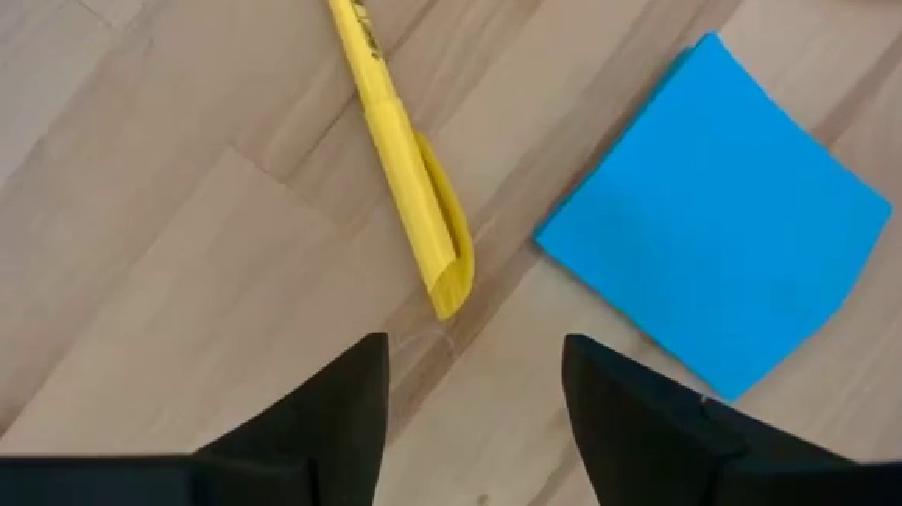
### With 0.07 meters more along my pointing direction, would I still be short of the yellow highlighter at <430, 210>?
No.

